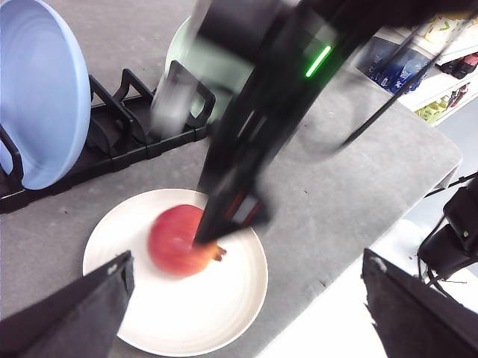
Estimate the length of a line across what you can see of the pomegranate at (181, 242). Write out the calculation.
Real size ≈ 7.5 cm
Opposite edges: (164, 212), (197, 271)
Size in pixels = √((197 − 164)² + (271 − 212)²) = 68 px
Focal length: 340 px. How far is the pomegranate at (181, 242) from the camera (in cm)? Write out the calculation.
Depth = focal length × real size / size in pixels = 340 × 7.5 / 68 = 37.5 cm
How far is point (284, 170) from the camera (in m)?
0.584
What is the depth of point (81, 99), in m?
0.323
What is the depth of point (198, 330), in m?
0.357
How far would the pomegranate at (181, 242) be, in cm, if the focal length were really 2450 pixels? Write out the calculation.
Depth = focal length × real size / size in pixels = 2450 × 7.5 / 68 = 270.2 cm
